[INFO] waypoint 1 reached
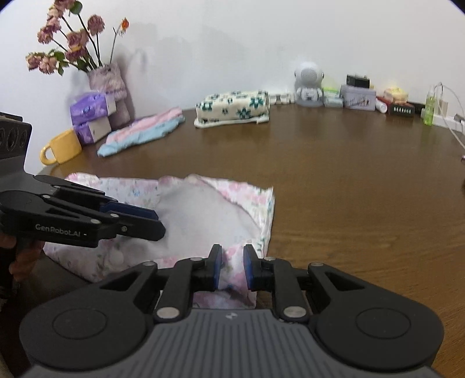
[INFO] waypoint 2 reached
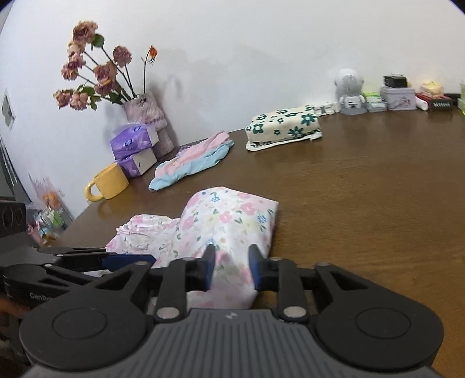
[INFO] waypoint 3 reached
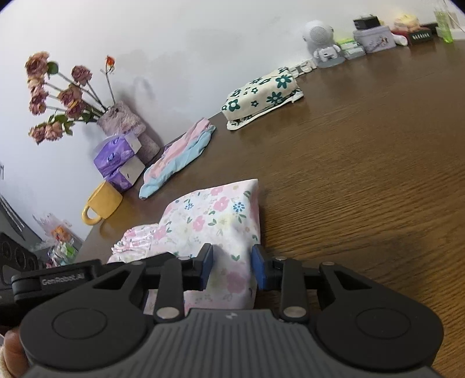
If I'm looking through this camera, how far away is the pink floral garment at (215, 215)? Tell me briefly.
172 mm from the camera.

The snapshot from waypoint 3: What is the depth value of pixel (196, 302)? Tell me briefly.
About 134 mm.

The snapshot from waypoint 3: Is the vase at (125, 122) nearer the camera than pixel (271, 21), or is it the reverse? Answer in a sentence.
Pixel (271, 21) sits closer.

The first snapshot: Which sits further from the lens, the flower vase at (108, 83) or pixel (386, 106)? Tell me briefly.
the flower vase at (108, 83)

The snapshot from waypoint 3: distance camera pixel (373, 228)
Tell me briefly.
About 139 mm from the camera.

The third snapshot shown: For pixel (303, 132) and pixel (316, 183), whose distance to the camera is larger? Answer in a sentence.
Pixel (303, 132) is more distant.

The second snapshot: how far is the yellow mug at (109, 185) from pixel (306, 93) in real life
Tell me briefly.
655 mm

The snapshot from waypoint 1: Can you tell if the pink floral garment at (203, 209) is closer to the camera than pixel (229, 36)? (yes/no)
yes

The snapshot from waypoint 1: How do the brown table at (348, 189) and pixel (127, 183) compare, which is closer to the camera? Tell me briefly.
The brown table at (348, 189), by the look of it.

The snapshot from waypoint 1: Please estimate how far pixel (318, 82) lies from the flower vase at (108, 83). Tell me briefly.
676 mm

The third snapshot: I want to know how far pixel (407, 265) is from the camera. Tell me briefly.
Around 103 mm.

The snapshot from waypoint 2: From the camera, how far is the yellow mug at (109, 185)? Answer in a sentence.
It's about 563 mm away.

